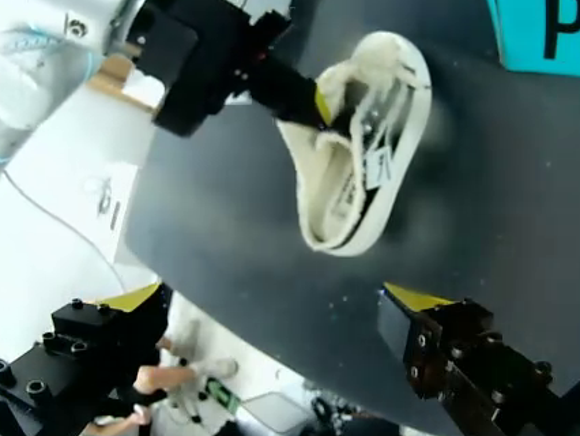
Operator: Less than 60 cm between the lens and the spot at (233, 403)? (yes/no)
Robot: no
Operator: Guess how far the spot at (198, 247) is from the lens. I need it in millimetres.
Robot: Estimated at 478 mm.
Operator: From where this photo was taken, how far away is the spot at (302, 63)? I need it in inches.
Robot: 16.2 in, roughly.
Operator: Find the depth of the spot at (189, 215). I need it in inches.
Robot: The depth is 20.2 in.
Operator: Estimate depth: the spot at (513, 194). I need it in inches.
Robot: Close to 8.2 in.
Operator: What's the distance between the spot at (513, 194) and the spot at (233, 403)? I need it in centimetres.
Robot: Approximately 155.1 cm.
